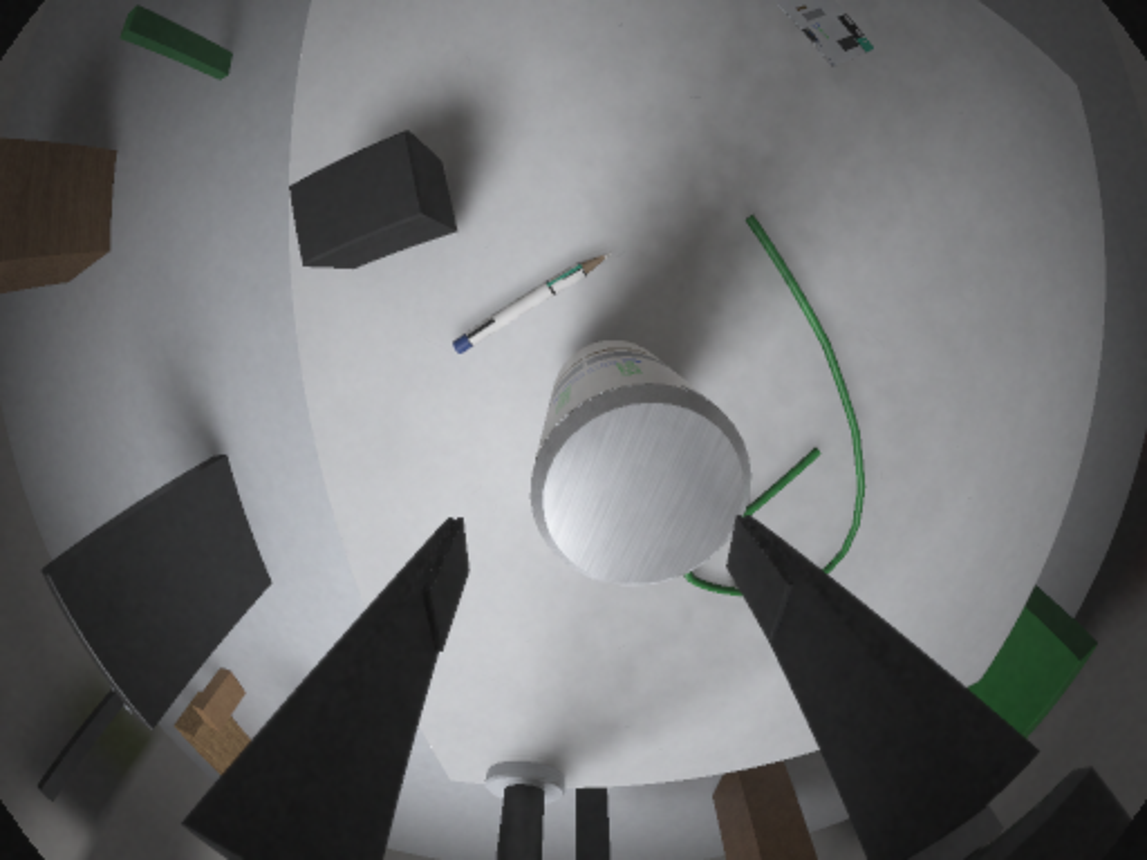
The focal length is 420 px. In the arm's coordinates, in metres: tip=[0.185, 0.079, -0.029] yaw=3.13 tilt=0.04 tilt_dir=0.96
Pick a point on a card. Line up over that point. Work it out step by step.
Card: pixel (827, 32)
Going straight down, the gripper lands at: (600, 528)
Gap right in the picture ≈ 0.153 m
Gap up in the picture ≈ 0.266 m
Picture right, in the arm's axes = (cos(yaw), sin(yaw)) = (cos(3.13), sin(3.13)) = (-1.000, 0.012)
Picture up, in the arm's axes = (-sin(yaw), cos(yaw)) = (-0.012, -1.000)
Move = gap right · picture right + gap up · picture up = 0.153 · (-1.000, 0.012) + 0.266 · (-0.012, -1.000) = (-0.156, -0.264) m
Goal = tip + move = (0.185, 0.079) + (-0.156, -0.264) = (0.029, -0.185) m
Distance to move = √((-0.156)² + (-0.264)²) = 0.307 m
Lined up already (within 0.02 m)? 0.307 ≥ 0.02, so no
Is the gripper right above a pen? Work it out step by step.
Pen: pixel (527, 303)
Going straight down, the gripper lands at: (600, 528)
Gap right in the picture ≈ -0.033 m
Gap up in the picture ≈ 0.060 m
Picture right, in the arm's axes = (cos(yaw), sin(yaw)) = (cos(3.13), sin(3.13)) = (-1.000, 0.012)
Picture up, in the arm's axes = (-sin(yaw), cos(yaw)) = (-0.012, -1.000)
Move = gap right · picture right + gap up · picture up = -0.033 · (-1.000, 0.012) + 0.060 · (-0.012, -1.000) = (0.032, -0.060) m
Goal = tip + move = (0.185, 0.079) + (0.032, -0.060) = (0.217, 0.019) m
Distance to move = √(0.032² + (-0.060)²) = 0.068 m
Lined up (within 0.02 m)? 0.068 ≥ 0.02, so no
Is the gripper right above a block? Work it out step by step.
Block: pixel (372, 204)
Going straight down, the gripper lands at: (600, 528)
Gap right in the picture ≈ -0.096 m
Gap up in the picture ≈ 0.107 m
Picture right, in the arm's axes = (cos(yaw), sin(yaw)) = (cos(3.13), sin(3.13)) = (-1.000, 0.012)
Picture up, in the arm's axes = (-sin(yaw), cos(yaw)) = (-0.012, -1.000)
Move = gap right · picture right + gap up · picture up = -0.096 · (-1.000, 0.012) + 0.107 · (-0.012, -1.000) = (0.095, -0.108) m
Goal = tip + move = (0.185, 0.079) + (0.095, -0.108) = (0.280, -0.029) m
Distance to move = √(0.095² + (-0.108)²) = 0.144 m
Lined up (within 0.02 m)? 0.144 ≥ 0.02, so no
